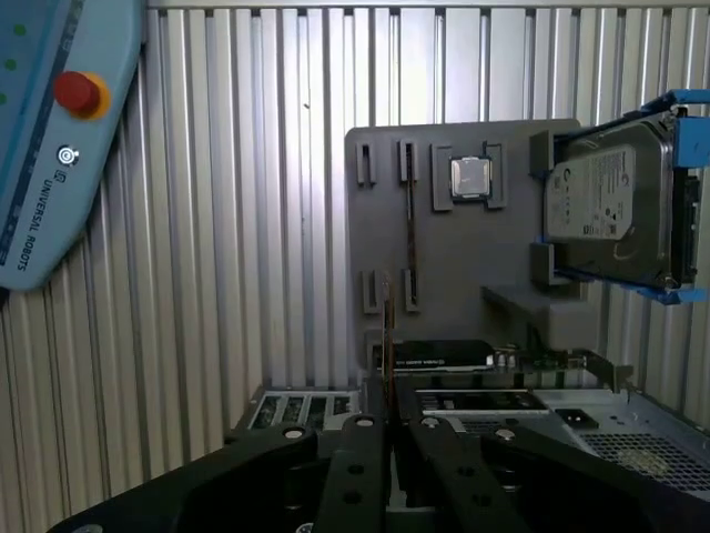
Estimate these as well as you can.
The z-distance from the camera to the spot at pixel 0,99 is 14 inches.
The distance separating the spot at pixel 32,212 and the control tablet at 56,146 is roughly 2 inches.
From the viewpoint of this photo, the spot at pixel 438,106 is 15 inches away.
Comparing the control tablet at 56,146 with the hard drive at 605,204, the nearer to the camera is the hard drive.
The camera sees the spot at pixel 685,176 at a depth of 9 inches.
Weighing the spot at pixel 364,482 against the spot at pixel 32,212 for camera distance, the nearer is the spot at pixel 364,482.
